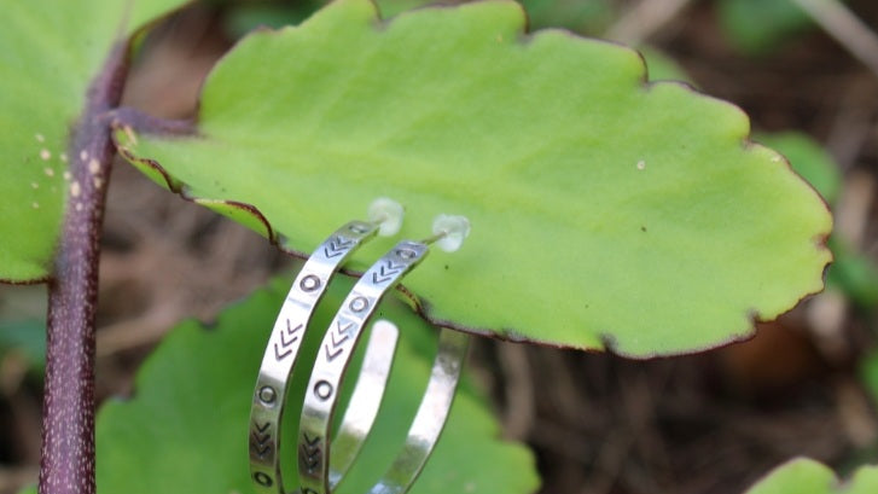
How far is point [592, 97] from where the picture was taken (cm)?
It's roughly 17.3cm from the lens.
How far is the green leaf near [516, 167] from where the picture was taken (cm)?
It's roughly 17.5cm from the lens.
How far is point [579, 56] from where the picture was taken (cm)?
It's roughly 17.4cm from the lens.
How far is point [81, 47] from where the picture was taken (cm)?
It's roughly 19.3cm from the lens.
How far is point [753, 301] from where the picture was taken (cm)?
It's roughly 16.4cm from the lens.
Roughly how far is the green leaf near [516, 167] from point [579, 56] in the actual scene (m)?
roughly 0.012m
